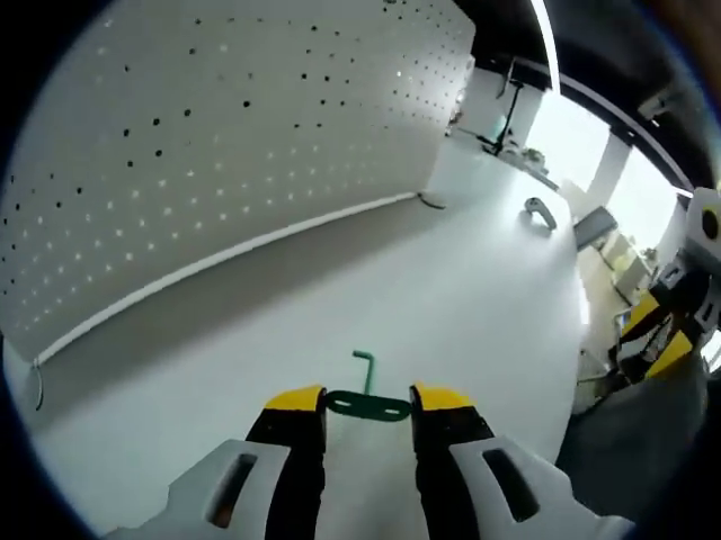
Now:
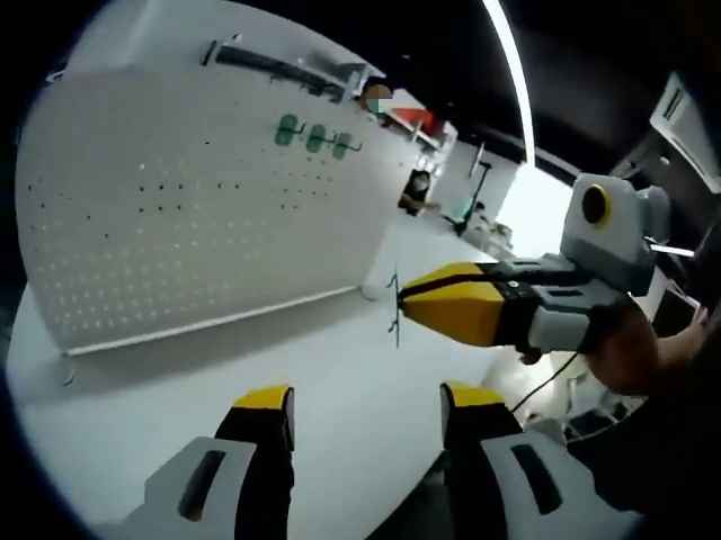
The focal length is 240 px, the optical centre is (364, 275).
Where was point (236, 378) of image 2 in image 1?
[245, 352]
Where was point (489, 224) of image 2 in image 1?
[520, 148]
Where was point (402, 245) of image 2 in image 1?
[447, 158]
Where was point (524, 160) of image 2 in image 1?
[549, 87]
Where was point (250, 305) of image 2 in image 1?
[265, 222]
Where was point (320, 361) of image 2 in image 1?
[392, 299]
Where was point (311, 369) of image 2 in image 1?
[380, 314]
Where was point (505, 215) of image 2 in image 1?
[534, 142]
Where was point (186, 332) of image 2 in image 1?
[166, 284]
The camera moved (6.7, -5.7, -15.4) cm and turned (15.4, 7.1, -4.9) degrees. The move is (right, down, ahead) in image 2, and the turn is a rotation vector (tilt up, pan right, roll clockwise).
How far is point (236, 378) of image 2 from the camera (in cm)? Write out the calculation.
Same point in image 1: (245, 352)
Lens distortion: too large to triangulate
Depth by eye ≈ 28.2 cm
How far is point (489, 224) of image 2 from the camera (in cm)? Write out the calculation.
Same point in image 1: (520, 148)
Lens distortion: too large to triangulate
Depth by eye ≈ 366.0 cm
